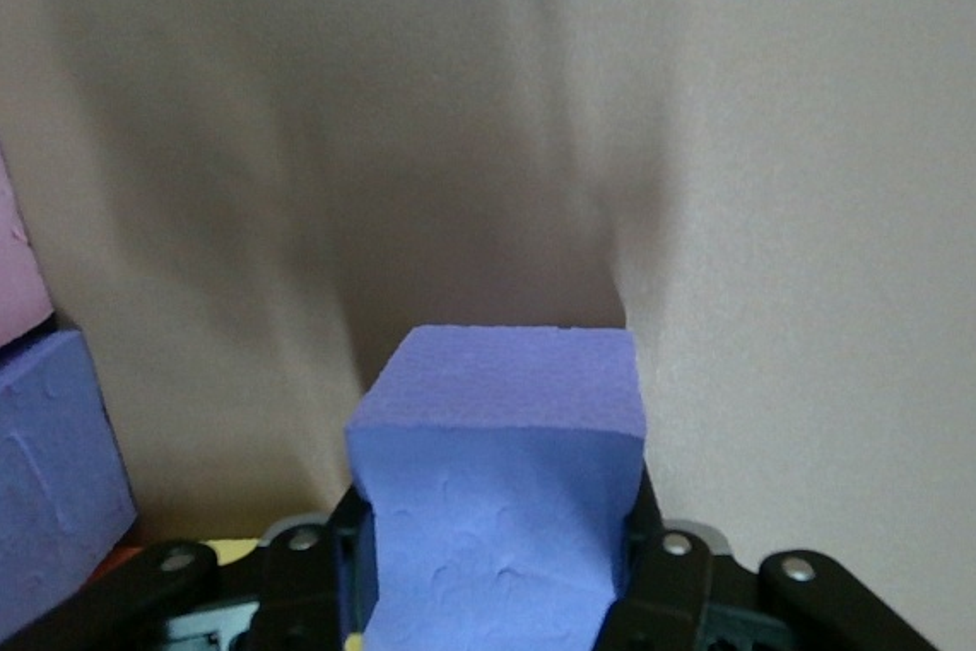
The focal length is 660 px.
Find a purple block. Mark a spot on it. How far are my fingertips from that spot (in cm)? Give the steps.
Where the fingertips would meet: pixel (507, 507), depth ≈ 16.4 cm
Purple block: pixel (496, 438), depth ≈ 12.1 cm
Ahead = object depth − fingertip depth = 12.1 − 16.4 = -4.3 cm
Right of the fingertips ≈ 0.1 cm
Down from the fingertips ≈ -2.9 cm
Total distance = √(ahead² + right² + down²) = √((-4.3)² + 0.1² + (-2.9)²) = 5.2 cm
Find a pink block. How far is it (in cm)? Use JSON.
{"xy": [24, 304], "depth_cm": 16.5}
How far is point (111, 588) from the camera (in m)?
0.10
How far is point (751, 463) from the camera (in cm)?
19.6
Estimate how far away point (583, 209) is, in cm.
16.8
